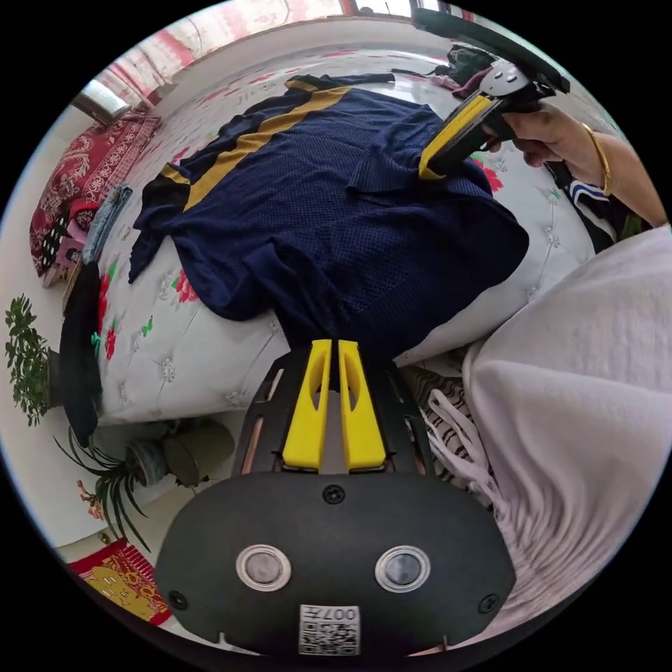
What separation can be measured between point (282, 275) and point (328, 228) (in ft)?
0.25

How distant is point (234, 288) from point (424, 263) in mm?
210

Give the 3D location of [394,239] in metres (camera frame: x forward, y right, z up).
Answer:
(0.185, 0.058, 0.106)

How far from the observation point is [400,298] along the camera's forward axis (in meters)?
0.18

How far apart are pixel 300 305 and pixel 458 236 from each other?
0.18m

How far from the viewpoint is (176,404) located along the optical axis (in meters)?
0.23

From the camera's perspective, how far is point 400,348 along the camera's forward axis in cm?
19.7

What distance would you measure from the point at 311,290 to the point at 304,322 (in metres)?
0.03

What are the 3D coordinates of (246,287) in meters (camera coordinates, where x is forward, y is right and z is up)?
(0.191, -0.097, 0.057)

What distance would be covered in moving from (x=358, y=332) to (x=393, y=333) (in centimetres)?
3.5

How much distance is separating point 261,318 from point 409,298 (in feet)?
0.51

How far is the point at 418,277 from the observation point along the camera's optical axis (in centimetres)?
18.0

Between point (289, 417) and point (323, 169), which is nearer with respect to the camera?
point (289, 417)

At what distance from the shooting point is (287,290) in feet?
0.62

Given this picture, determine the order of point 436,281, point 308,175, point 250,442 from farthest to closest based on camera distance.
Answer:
1. point 308,175
2. point 436,281
3. point 250,442

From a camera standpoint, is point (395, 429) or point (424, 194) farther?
point (424, 194)

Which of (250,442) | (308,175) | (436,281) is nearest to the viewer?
(250,442)

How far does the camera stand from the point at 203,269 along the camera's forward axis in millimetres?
215

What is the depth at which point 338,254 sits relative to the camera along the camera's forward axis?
19.0 cm

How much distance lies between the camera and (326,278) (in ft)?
0.61

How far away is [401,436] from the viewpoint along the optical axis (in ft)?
0.22

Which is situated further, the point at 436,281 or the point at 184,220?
the point at 184,220

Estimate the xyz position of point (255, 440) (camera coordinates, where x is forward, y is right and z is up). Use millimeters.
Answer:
(65, -31, -37)
